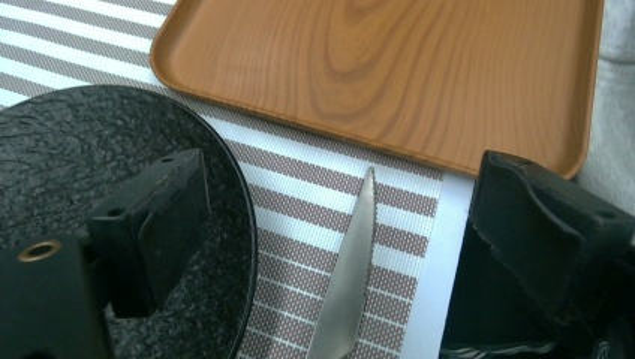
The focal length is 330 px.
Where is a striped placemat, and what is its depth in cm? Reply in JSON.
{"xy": [300, 225], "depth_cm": 18.0}
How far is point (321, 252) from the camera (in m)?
0.17
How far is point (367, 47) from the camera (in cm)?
21.1
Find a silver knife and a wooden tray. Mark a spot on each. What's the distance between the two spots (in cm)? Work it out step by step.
Silver knife: at (352, 262), depth ≈ 16.9 cm
Wooden tray: at (390, 68), depth ≈ 20.5 cm
Difference across the image ≈ 11.7 cm
Depth difference = 20.5 - 16.9 = 3.6 cm
Total distance = √(difference across the image² + depth difference²) = √(11.7² + 3.6²) = 12.2 cm
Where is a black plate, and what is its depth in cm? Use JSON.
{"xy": [68, 157], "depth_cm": 19.0}
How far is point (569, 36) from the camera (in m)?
0.20
